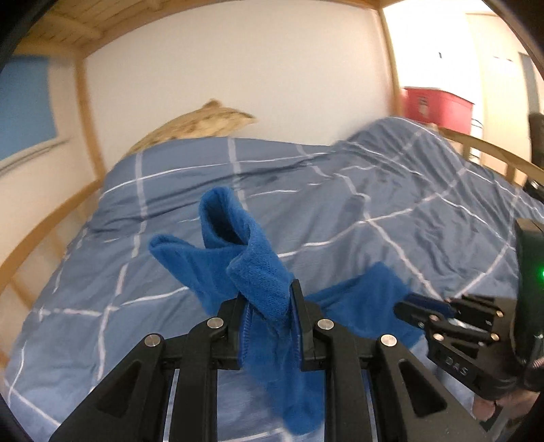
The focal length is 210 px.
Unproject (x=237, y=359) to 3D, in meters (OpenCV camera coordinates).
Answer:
(-0.012, 0.047, 0.065)

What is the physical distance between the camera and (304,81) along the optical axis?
0.903 meters

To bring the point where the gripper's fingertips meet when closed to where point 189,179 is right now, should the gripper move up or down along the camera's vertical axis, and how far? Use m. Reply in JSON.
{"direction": "up", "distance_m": 0.205}

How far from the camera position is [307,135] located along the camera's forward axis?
3.428 ft

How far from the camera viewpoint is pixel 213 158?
67.1 cm

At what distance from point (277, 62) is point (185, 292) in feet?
3.700

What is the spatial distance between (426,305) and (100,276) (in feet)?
2.089

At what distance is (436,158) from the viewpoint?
24.35 inches

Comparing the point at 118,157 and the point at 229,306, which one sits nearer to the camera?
the point at 229,306

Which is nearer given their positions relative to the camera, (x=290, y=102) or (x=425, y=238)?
(x=425, y=238)

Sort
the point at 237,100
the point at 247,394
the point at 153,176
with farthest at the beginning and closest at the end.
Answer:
the point at 237,100 > the point at 153,176 > the point at 247,394

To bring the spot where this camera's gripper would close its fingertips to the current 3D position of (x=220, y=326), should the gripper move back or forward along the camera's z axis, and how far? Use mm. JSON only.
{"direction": "back", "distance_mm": 55}

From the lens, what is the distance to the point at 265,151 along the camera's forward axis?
2.567 feet

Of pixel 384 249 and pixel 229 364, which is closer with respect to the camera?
pixel 229 364

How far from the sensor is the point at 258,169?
2.410ft

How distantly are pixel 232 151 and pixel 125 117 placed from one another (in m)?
0.746

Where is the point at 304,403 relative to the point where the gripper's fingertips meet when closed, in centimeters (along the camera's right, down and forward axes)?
(3.9, 15.7, 4.2)

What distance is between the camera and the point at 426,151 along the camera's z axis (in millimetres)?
660

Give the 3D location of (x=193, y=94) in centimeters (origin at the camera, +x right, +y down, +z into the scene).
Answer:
(-38.9, -69.8, 85.3)

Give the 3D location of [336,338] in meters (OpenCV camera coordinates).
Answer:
(0.025, 0.040, 0.068)

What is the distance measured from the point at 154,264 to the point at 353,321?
0.413 m

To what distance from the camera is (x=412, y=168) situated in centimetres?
64.2

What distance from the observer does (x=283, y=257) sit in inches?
15.28

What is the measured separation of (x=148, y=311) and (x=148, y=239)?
0.835 ft

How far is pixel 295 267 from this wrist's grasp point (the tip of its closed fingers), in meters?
0.253

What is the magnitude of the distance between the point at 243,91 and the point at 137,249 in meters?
0.892

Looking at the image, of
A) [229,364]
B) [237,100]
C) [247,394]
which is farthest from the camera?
[237,100]
